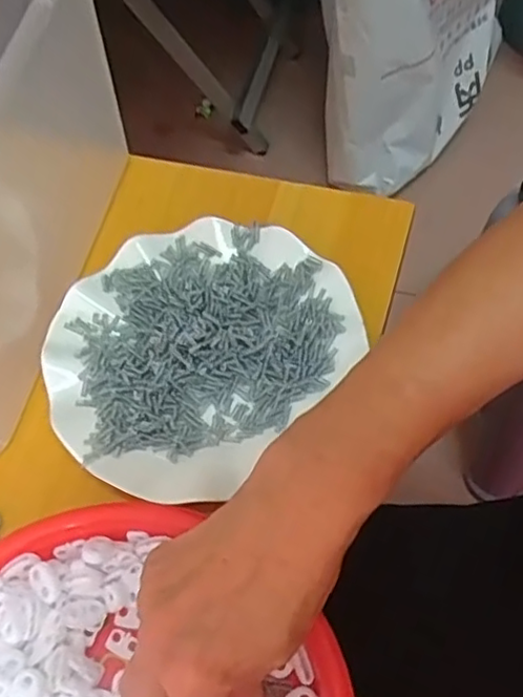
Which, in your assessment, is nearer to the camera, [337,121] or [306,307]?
[306,307]

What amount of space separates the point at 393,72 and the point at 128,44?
45.9 centimetres

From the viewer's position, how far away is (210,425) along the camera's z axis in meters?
0.392

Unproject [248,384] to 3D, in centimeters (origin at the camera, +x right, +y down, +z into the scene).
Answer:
(-0.6, 2.5, 39.8)

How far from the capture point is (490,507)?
46.5cm

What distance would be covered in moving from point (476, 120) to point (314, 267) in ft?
2.540

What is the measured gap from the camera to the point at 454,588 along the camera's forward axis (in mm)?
458

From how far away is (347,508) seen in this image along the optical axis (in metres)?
0.257

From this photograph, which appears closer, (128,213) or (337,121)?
(128,213)

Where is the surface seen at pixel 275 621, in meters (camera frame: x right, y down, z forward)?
(0.006, 0.112, 0.251)

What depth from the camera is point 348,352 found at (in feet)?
1.264

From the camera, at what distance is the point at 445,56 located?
937mm

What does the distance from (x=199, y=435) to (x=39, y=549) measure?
0.344 ft

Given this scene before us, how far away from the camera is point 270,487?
0.860 feet

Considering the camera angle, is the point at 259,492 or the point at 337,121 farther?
the point at 337,121

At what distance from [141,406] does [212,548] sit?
0.143m

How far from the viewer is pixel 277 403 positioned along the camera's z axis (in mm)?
387

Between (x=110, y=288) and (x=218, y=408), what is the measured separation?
0.104 metres

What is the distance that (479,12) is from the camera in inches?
37.52

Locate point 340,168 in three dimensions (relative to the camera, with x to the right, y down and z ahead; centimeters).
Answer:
(12.7, -26.0, 104.1)

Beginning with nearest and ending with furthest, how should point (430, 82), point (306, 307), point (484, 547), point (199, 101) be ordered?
point (306, 307) < point (484, 547) < point (430, 82) < point (199, 101)

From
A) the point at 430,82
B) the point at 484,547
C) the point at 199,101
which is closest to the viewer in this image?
the point at 484,547

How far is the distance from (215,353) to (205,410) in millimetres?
35
